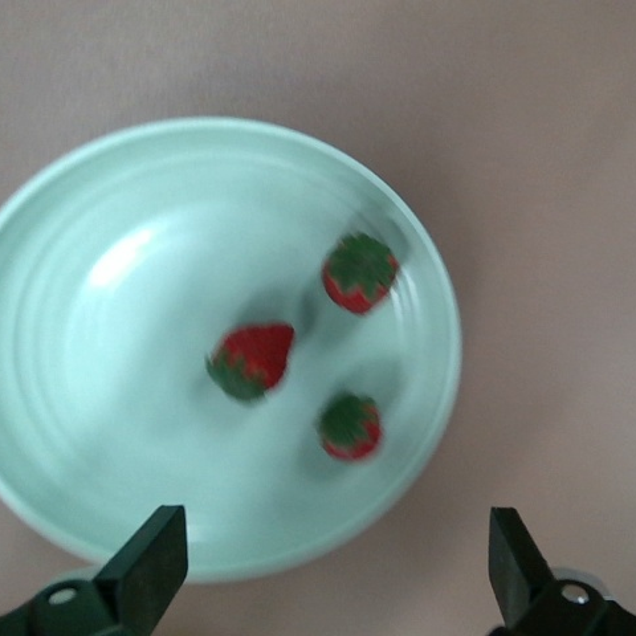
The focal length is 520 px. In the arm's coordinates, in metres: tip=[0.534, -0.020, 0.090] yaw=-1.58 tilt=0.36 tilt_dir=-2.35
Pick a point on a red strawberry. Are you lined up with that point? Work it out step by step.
Red strawberry: pixel (245, 365)
Spot straight below the gripper: (301, 395)
Gap right in the image ≈ -0.024 m
Gap up in the image ≈ 0.030 m
Image right, in the arm's axes = (cos(yaw), sin(yaw)) = (cos(-1.58), sin(-1.58)) = (-0.009, -1.000)
Image up, in the arm's axes = (-sin(yaw), cos(yaw)) = (1.000, -0.009)
Move = gap right × image right + gap up × image up = -0.024 × (-0.009, -1.000) + 0.030 × (1.000, -0.009) = (0.030, 0.024) m
Target = tip + move = (0.534, -0.020) + (0.030, 0.024) = (0.564, 0.004) m
Distance to move = √(0.030² + 0.024²) = 0.038 m
Lined up (within 0.02 m)? 0.038 ≥ 0.02, so no
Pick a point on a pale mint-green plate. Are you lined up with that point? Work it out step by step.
Pale mint-green plate: pixel (172, 232)
Spot straight below the gripper: (301, 395)
Gap right in the image ≈ -0.048 m
Gap up in the image ≈ 0.080 m
Image right, in the arm's axes = (cos(yaw), sin(yaw)) = (cos(-1.58), sin(-1.58)) = (-0.009, -1.000)
Image up, in the arm's axes = (-sin(yaw), cos(yaw)) = (1.000, -0.009)
Move = gap right × image right + gap up × image up = -0.048 × (-0.009, -1.000) + 0.080 × (1.000, -0.009) = (0.080, 0.047) m
Target = tip + move = (0.534, -0.020) + (0.080, 0.047) = (0.614, 0.027) m
Distance to move = √(0.080² + 0.047²) = 0.093 m
Lined up (within 0.02 m)? 0.093 ≥ 0.02, so no
